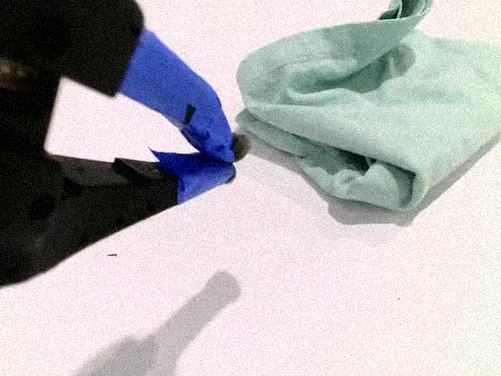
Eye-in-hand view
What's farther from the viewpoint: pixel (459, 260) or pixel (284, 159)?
pixel (284, 159)
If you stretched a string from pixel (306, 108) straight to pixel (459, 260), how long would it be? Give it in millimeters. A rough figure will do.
59
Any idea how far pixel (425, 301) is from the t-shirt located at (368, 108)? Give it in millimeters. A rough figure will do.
55
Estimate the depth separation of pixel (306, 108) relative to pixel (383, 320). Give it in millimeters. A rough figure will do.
21
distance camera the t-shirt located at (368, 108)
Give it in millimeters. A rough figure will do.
92
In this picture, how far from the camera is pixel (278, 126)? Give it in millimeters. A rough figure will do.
100
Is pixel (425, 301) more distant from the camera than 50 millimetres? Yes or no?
yes
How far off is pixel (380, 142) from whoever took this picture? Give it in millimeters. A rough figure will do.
83
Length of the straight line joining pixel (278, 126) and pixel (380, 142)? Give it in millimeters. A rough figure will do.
32
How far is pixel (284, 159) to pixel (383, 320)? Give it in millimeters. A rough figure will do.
60
